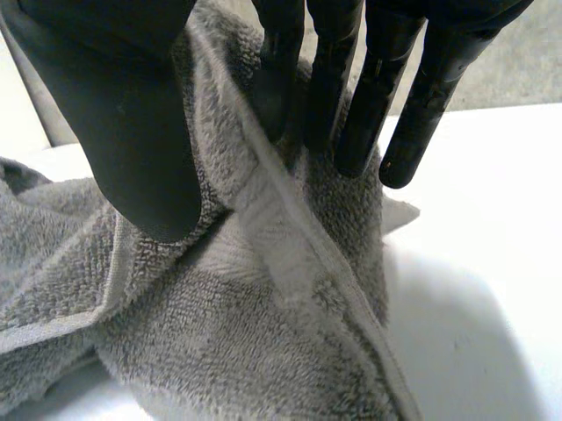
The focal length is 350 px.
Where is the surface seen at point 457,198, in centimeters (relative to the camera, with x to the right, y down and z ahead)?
(20.8, -1.0, 39.9)

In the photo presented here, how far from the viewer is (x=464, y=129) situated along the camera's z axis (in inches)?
21.83

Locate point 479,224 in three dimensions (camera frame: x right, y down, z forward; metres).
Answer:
(0.209, 0.017, 0.356)

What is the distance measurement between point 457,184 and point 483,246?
118mm

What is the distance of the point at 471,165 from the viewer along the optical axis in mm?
458

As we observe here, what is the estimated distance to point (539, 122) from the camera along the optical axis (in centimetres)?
52.9

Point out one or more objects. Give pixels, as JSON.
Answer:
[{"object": "towel", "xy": [263, 218]}]

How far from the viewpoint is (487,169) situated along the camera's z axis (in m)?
0.442

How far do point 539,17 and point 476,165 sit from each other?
0.290 metres

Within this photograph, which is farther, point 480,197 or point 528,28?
point 528,28

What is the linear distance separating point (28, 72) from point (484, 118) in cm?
100.2

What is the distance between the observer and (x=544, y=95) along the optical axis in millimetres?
575

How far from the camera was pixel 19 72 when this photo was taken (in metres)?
0.823

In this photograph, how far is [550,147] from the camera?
1.488ft

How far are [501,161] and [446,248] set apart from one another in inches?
7.93

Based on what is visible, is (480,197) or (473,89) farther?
(473,89)

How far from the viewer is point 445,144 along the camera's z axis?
523mm
